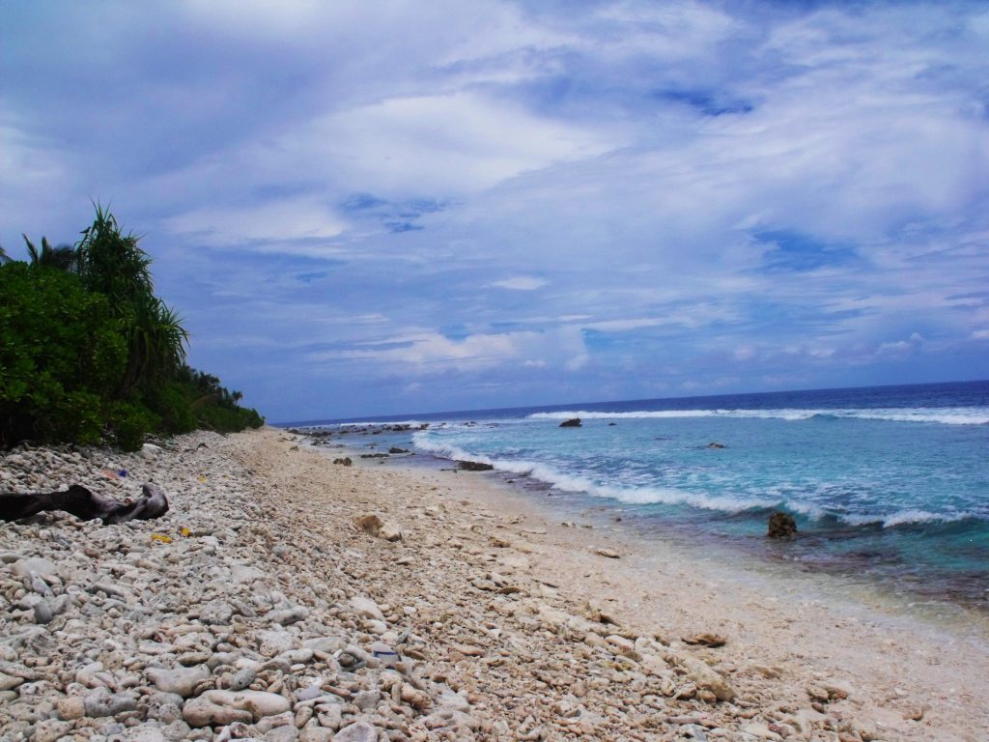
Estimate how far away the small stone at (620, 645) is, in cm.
661.7
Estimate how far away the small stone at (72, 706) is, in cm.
329.1
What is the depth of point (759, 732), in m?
5.055
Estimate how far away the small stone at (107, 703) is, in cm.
336.4
